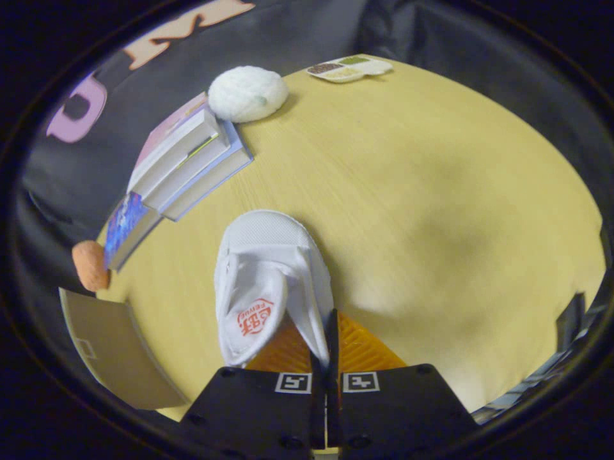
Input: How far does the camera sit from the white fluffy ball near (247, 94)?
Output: ~24.2 cm.
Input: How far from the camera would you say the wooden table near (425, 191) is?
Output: ~18.8 cm.
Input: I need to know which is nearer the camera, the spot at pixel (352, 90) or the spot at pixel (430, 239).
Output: The spot at pixel (430, 239).
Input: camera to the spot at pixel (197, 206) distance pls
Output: ~27.6 cm.
